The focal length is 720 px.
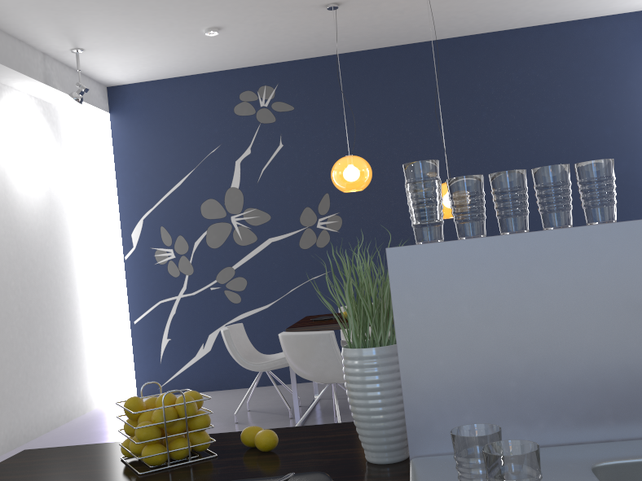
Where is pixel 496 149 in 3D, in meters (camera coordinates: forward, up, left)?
(7.59, 0.96, -1.85)

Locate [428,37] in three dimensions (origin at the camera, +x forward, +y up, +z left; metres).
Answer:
(7.57, 2.14, -1.14)

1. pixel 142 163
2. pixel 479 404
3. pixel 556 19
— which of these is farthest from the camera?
pixel 142 163

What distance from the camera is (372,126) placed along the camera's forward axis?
775 cm

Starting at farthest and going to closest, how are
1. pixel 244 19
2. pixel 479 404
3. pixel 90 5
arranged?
pixel 244 19, pixel 90 5, pixel 479 404

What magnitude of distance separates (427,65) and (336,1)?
1814 millimetres

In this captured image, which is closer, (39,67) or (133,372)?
(39,67)

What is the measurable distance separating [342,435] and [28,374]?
17.7 feet

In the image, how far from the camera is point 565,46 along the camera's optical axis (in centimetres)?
751

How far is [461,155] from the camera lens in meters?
7.63

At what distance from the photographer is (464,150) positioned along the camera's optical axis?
763 centimetres

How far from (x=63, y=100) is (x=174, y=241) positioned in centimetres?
187

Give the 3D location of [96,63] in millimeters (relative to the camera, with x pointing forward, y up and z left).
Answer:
(7211, 1776, 2244)

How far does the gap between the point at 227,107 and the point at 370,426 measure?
681cm

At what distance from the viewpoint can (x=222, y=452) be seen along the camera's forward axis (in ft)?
5.80

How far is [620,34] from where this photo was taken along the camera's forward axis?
744cm

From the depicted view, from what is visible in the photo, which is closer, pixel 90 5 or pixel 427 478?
pixel 427 478

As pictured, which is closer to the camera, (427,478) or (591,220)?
(427,478)

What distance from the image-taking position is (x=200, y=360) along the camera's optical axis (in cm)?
796

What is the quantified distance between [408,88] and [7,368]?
187 inches

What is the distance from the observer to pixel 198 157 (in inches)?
315

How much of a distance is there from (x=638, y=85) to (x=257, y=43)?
3.94m

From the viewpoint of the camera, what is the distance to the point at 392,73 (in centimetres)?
773
